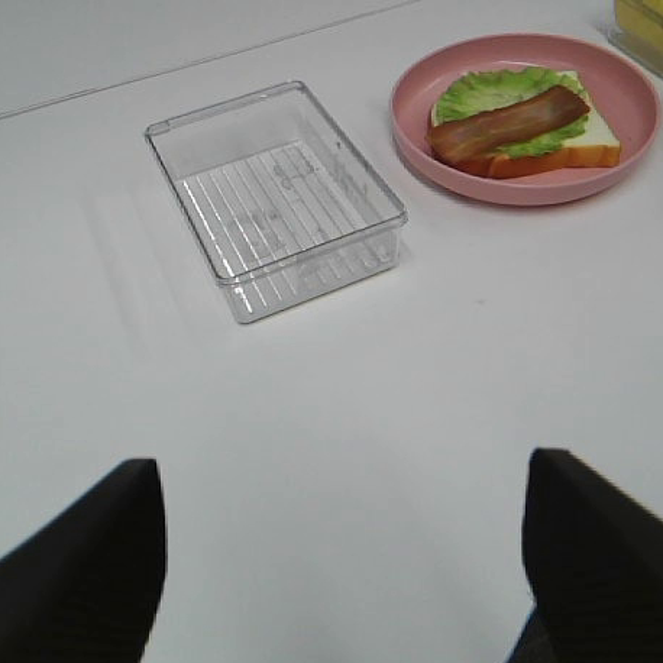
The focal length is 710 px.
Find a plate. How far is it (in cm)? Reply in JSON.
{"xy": [623, 94], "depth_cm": 58.9}
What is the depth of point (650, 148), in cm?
52.1
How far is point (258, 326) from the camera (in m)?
0.48
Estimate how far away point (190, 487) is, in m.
0.40
